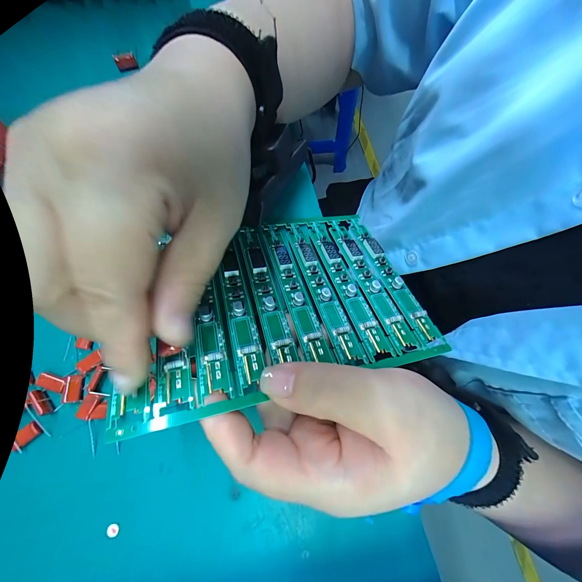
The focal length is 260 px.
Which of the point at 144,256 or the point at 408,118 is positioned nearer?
the point at 144,256

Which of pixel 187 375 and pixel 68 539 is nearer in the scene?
pixel 187 375

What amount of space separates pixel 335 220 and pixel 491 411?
157 millimetres

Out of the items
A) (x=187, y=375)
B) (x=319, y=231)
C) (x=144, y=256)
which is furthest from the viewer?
(x=319, y=231)

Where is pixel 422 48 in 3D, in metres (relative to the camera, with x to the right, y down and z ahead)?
(0.097, -0.179, 0.191)

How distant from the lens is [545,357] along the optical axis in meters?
0.134

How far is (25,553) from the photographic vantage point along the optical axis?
0.479 ft

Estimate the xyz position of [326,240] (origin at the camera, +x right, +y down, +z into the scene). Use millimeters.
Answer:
(24, -36, 181)

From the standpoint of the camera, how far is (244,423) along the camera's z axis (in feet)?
0.363

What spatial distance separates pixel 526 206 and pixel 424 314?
0.275 feet

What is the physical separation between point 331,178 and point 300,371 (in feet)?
3.736

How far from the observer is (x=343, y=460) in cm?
9.9

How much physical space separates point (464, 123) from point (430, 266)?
94 mm

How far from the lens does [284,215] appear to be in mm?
196

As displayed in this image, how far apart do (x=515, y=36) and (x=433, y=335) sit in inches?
6.19

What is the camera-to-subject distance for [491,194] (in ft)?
0.505

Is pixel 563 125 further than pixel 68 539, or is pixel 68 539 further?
pixel 68 539

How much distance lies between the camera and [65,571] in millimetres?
144

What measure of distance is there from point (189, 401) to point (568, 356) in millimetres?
181

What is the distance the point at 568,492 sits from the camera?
168mm

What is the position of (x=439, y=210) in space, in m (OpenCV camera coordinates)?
(0.102, -0.055, 0.177)

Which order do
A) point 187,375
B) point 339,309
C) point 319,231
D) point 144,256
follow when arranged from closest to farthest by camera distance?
1. point 144,256
2. point 187,375
3. point 339,309
4. point 319,231

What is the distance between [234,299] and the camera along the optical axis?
0.471ft
